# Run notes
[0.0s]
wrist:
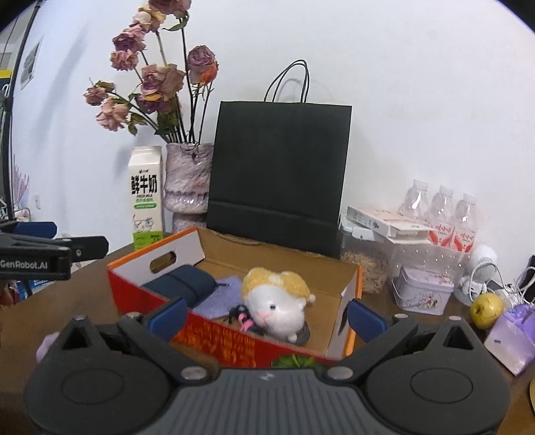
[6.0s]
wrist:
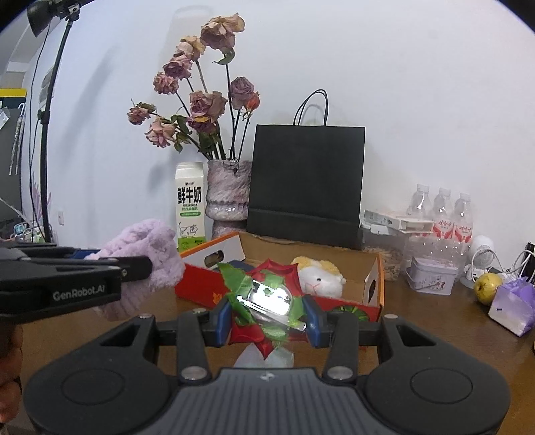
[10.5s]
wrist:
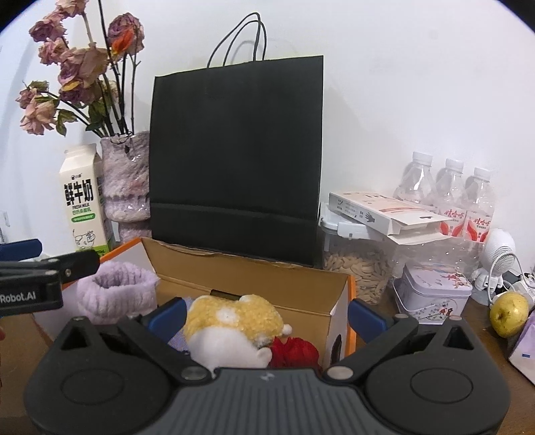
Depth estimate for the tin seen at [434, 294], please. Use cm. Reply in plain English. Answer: The depth is 27.0 cm.
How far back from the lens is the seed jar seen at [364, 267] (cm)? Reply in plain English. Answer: It's about 31.5 cm away.
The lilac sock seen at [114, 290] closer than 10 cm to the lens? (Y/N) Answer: N.
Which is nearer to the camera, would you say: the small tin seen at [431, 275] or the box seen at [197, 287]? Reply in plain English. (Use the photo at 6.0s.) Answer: Closer: the box
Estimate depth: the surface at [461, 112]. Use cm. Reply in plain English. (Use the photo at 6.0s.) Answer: 42.8 cm, roughly.
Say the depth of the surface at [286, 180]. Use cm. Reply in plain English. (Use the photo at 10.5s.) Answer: It's 28.7 cm away.
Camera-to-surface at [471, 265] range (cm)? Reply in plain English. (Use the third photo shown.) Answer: About 32.4 cm from the camera.
